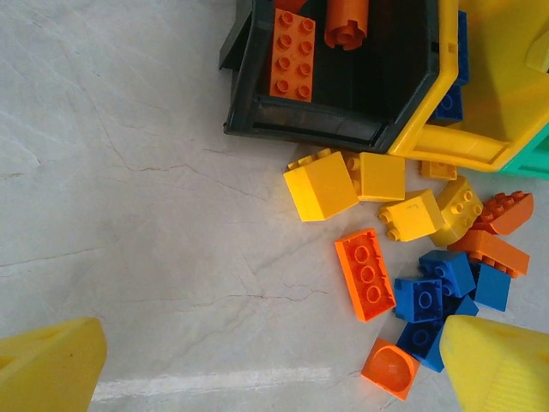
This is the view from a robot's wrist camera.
A speaker who always confuses left and right asks for 'the left one' of the yellow brick at 319,182 and the orange brick at 506,212 in this picture. Which do they actually want, the yellow brick at 319,182 or the orange brick at 506,212?
The orange brick.
Cutting away the image from the bottom up, is the orange lego at 358,252 gone before the yellow brick at 319,182?
Yes.
Which side of the yellow brick at 319,182, left or right from the camera's view, can a gripper come in from sideways with no risk of bumping the orange brick at 506,212?
Left.
To protect a centred gripper from the orange lego at 358,252, on which side should a bumper pad go, right or left?
Right.
